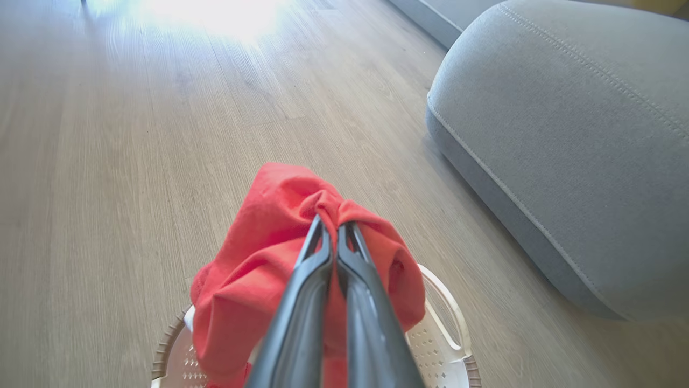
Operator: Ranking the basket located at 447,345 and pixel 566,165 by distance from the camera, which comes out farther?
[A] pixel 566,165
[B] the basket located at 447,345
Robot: [A] pixel 566,165
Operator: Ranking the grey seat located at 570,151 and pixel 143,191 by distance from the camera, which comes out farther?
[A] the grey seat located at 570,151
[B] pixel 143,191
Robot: [B] pixel 143,191
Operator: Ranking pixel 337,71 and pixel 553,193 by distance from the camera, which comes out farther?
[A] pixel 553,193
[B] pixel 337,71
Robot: [B] pixel 337,71
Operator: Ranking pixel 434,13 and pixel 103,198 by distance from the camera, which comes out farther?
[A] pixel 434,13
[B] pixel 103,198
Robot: [A] pixel 434,13
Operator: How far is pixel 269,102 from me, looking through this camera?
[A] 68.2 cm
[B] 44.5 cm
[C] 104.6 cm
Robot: [A] 68.2 cm
